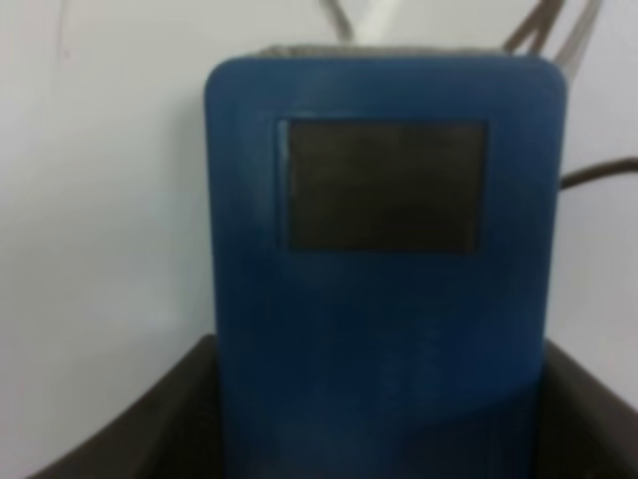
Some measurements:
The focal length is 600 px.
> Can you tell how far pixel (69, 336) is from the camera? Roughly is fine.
about 131 mm
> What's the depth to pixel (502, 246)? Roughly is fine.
about 88 mm
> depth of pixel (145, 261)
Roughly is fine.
about 126 mm
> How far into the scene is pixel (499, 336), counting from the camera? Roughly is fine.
about 90 mm
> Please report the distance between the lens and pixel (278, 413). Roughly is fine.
about 95 mm
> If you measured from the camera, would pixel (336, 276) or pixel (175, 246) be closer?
pixel (336, 276)
